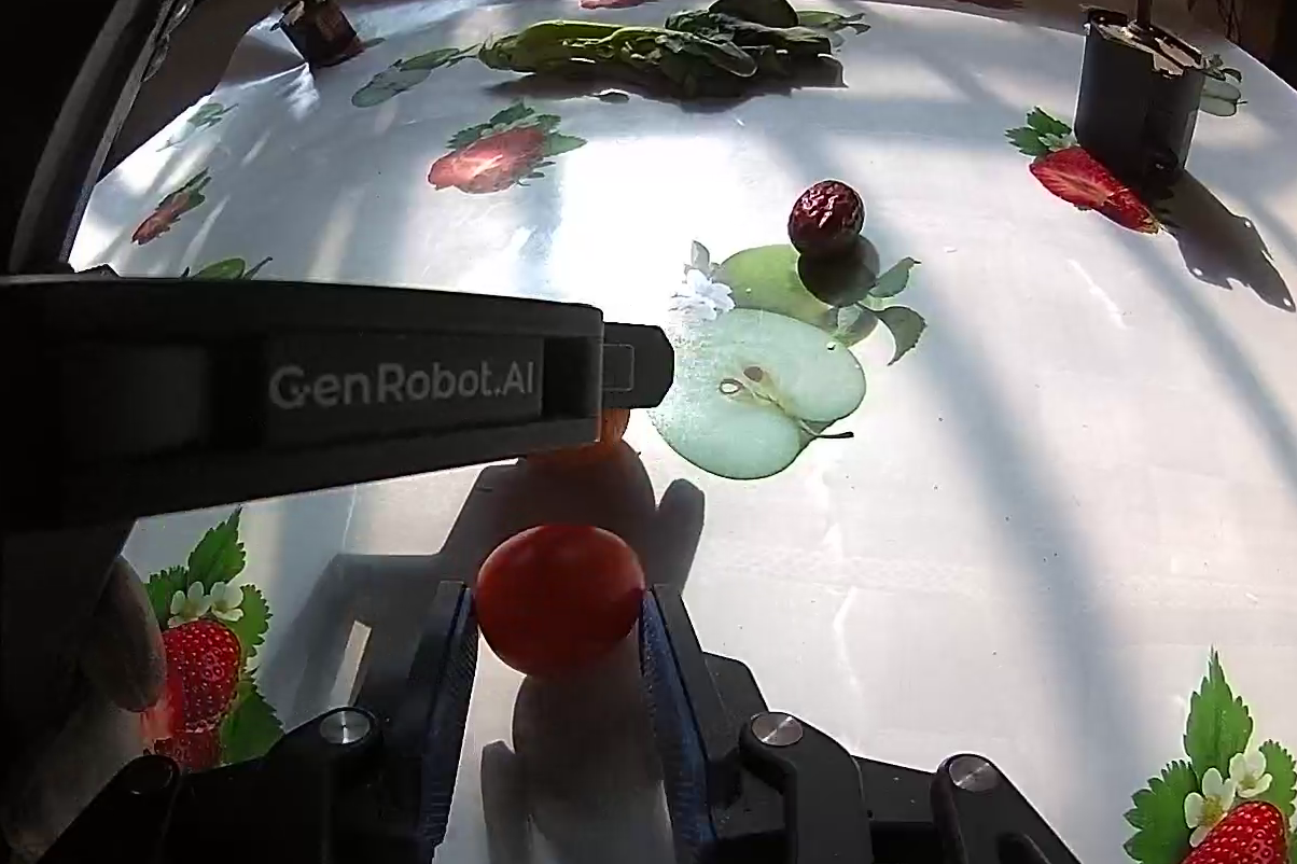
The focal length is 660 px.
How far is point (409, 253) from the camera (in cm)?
24.6
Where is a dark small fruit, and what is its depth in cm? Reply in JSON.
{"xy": [827, 218], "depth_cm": 17.7}
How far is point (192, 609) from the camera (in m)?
0.167
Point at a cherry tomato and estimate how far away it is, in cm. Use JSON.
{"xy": [558, 591], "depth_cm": 11.3}
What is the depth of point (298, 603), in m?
0.160
